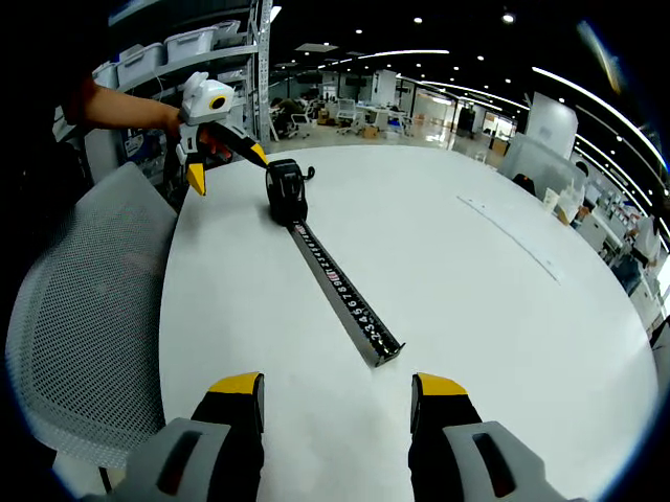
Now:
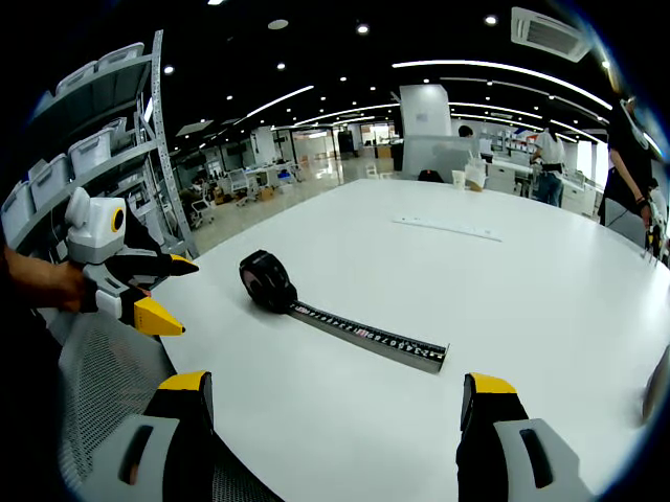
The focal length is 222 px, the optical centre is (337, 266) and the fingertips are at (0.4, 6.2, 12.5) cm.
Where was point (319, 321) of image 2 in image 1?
[306, 245]
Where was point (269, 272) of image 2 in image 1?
[283, 178]
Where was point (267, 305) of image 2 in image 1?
[273, 211]
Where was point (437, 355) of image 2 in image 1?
[385, 347]
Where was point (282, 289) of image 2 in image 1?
[292, 200]
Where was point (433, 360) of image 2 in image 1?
[376, 350]
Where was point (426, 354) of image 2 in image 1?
[375, 337]
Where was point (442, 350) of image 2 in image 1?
[394, 346]
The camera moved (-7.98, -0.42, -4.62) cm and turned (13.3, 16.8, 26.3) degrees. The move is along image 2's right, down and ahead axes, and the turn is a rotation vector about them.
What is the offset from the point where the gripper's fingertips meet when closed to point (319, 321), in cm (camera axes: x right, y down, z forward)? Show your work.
Same point in image 1: (306, 245)
Lens distortion: small
Without the rotation = (306, 245) rotated by (-13.3, -16.8, -26.3) degrees = (241, 329)
Parallax in x = 241 - 319 = -78 px
Pixels from centre = 241 - 337 = -96 px
Depth = (focal length * move right - pixels from centre * move ahead) / parallax = (222 * (-7.98) - (-96) * (-4.62)) / (-78) = (-1771.56 - 443.52) / (-78) = -2215.08 / (-78) = 28.4 cm
Right of the camera: about -2.3 cm
Down from the camera: about 7.3 cm
From the fingertips = (right, down, depth) - fingertips = (-2.3, 7.3, 28.4) - (0.4, 6.2, 12.5) = (-2.7, 1.1, 15.9) cm
Is that point where the fingertips would close? no
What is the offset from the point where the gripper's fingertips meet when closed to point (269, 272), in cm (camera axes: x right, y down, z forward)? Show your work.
Same point in image 1: (283, 178)
Lens distortion: small
Without the rotation = (283, 178) rotated by (-13.3, -16.8, -26.3) degrees = (187, 275)
Parallax in x = 187 - 269 = -82 px
Pixels from centre = 187 - 337 = -150 px
Depth = (focal length * move right - pixels from centre * move ahead) / parallax = (222 * (-7.98) - (-150) * (-4.62)) / (-82) = (-1771.56 - 693) / (-82) = -2464.56 / (-82) = 30.1 cm
Right of the camera: about -9.5 cm
Down from the camera: about 0.9 cm
From the fingertips = (right, down, depth) - fingertips = (-9.5, 0.9, 30.1) - (0.4, 6.2, 12.5) = (-9.9, -5.3, 17.6) cm
Is that point where the fingertips would close? no
